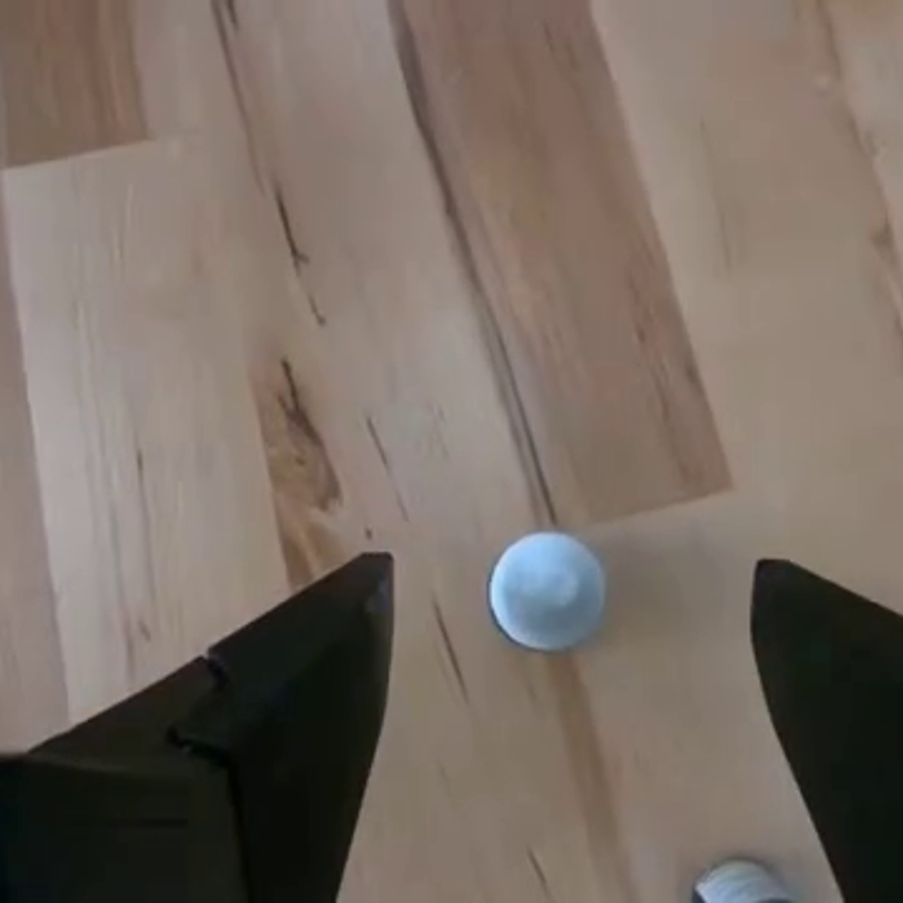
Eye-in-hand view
how much to nudge the hand left or right for the white cap at (545, 588)
[millimetres] Format: JSON Count right as positive.
Answer: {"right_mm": -6}
depth from camera for the white cap at (545, 588)
[millimetres] Format: JSON
Answer: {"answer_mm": 118}
